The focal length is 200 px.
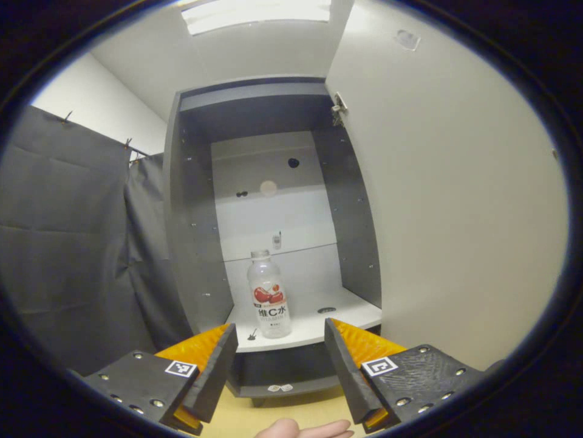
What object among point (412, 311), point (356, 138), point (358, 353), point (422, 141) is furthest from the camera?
point (356, 138)

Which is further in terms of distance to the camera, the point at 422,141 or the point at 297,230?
the point at 297,230

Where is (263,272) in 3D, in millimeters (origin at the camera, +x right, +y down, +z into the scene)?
(-54, 120, 369)

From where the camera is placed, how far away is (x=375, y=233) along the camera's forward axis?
384mm

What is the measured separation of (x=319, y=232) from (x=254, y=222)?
222mm

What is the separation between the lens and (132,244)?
0.88 m

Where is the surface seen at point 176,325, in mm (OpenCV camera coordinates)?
(-652, 704, 821)

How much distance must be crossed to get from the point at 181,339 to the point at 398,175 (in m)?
1.31

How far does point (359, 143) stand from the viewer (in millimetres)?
358

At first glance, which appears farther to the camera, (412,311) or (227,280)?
(227,280)

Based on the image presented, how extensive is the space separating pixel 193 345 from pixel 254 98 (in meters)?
0.52

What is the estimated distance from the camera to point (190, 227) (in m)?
0.38

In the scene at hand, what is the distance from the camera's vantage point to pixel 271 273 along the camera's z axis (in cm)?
37.2

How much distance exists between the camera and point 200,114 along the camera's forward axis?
399mm

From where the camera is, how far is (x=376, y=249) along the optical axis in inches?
15.05

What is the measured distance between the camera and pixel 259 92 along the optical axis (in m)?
0.38

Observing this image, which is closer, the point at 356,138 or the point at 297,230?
the point at 356,138

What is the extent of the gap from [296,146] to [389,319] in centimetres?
67.2

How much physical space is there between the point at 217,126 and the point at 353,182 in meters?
0.44

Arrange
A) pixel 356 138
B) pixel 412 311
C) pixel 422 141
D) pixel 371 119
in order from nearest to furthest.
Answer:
pixel 422 141 < pixel 412 311 < pixel 371 119 < pixel 356 138

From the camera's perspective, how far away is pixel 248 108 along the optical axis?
430 millimetres

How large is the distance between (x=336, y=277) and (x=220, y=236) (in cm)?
42.7

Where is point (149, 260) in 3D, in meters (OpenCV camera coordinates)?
(-0.814, 0.275, 0.881)
